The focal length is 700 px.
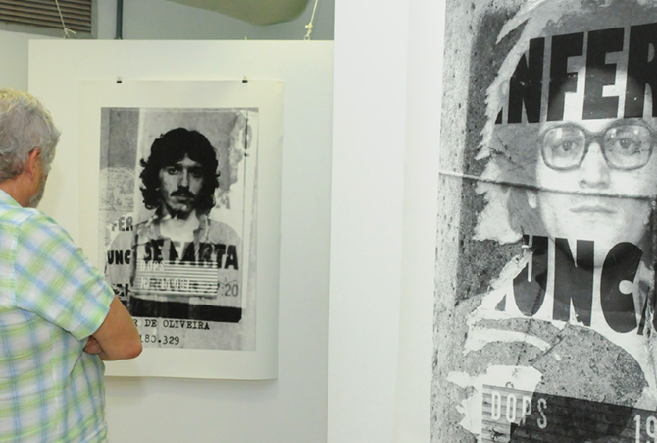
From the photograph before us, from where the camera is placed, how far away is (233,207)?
8.72 feet

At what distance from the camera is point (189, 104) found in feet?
8.69

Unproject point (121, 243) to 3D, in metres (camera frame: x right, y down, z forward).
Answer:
(-0.80, 0.08, 2.66)

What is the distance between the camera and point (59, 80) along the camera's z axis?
267 centimetres

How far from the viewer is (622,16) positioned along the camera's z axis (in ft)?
2.93

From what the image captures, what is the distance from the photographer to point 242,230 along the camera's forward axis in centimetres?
266

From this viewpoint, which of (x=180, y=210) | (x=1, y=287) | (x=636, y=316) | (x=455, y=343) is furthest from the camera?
(x=180, y=210)

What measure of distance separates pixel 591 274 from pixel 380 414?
52 centimetres

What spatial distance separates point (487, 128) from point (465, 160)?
61mm

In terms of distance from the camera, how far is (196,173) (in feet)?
8.69

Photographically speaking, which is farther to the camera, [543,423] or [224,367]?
[224,367]

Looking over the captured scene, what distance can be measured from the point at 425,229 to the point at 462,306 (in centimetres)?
15

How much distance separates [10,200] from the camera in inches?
64.0

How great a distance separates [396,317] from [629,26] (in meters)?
0.61

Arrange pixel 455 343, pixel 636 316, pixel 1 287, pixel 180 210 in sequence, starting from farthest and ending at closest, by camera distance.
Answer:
pixel 180 210 > pixel 1 287 > pixel 455 343 > pixel 636 316

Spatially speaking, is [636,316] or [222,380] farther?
[222,380]

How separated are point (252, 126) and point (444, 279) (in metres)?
1.68

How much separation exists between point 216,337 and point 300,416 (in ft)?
1.57

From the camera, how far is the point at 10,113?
1.66 m

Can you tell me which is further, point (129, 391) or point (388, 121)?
point (129, 391)

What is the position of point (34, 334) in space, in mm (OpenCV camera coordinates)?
(-647, 248, 1516)

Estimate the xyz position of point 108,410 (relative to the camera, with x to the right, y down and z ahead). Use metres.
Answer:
(-0.88, 0.75, 2.74)

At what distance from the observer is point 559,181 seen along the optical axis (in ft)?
3.11
